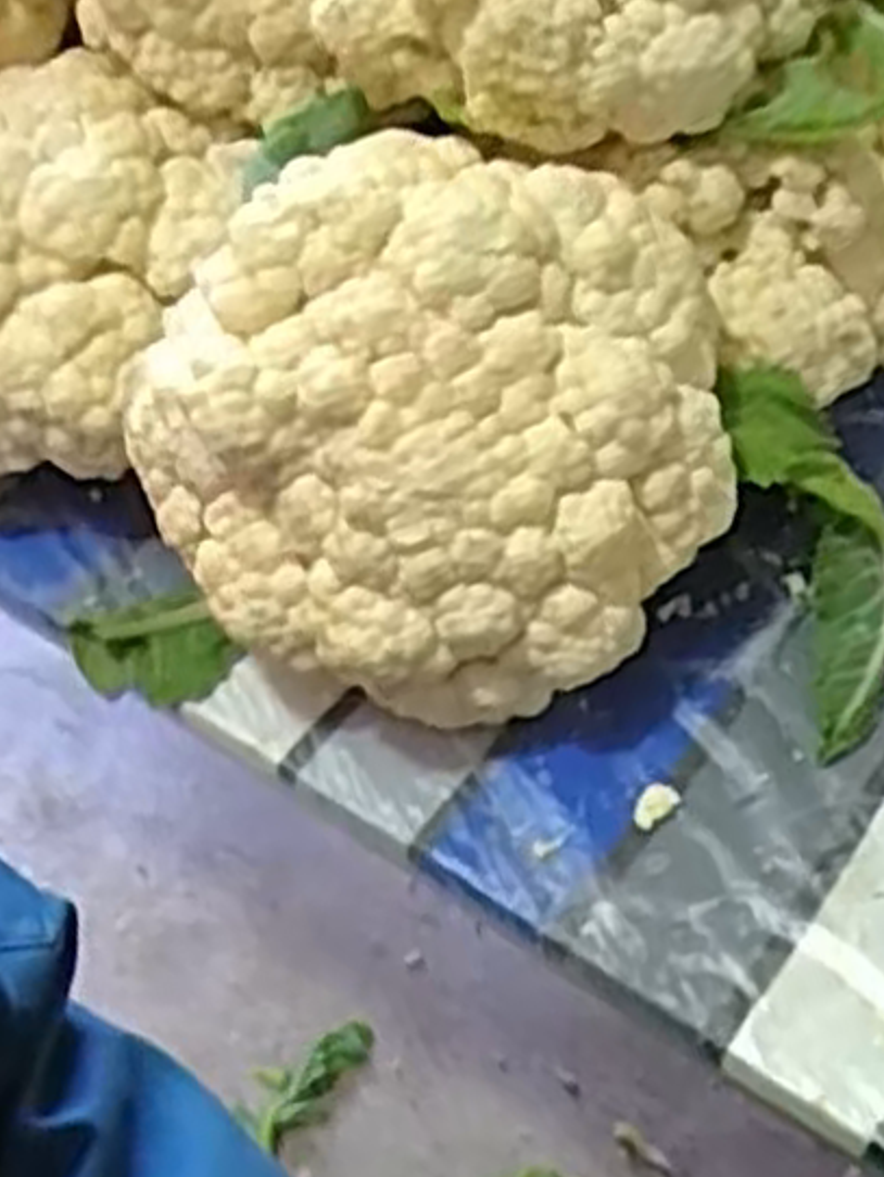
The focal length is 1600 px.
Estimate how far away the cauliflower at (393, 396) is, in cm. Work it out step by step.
Opposite edges: (125, 446), (730, 446)
True span ≈ 19.3 cm
Apparent span = 730 − 125 = 605 px
Depth = focal length × true span / apparent span = 1600 × 19.3 / 605 = 51.0 cm
